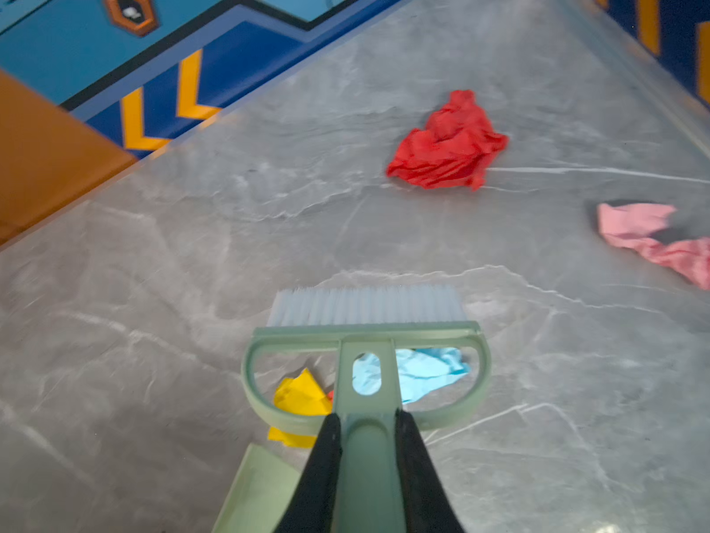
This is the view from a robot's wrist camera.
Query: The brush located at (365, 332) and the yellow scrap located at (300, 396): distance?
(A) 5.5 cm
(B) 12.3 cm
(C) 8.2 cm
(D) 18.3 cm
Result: (D) 18.3 cm
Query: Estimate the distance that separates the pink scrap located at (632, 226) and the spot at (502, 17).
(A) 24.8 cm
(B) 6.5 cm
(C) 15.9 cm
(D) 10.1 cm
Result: (A) 24.8 cm
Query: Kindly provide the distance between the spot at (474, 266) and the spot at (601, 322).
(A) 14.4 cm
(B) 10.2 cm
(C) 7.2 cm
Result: (B) 10.2 cm
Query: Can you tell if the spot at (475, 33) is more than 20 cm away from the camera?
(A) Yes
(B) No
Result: (A) Yes
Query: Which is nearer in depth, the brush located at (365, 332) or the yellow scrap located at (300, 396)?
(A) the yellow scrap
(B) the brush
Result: (B) the brush
